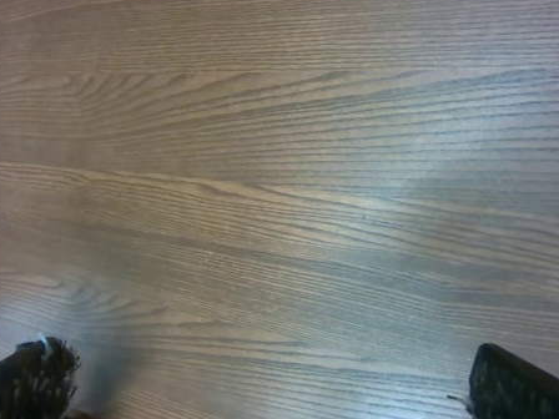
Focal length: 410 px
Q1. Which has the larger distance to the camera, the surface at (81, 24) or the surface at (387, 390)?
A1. The surface at (81, 24)

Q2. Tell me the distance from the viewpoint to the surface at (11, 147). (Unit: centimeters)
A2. 59.1 centimetres

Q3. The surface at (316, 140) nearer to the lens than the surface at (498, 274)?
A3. No

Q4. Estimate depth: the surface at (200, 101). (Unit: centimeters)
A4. 46.4 centimetres

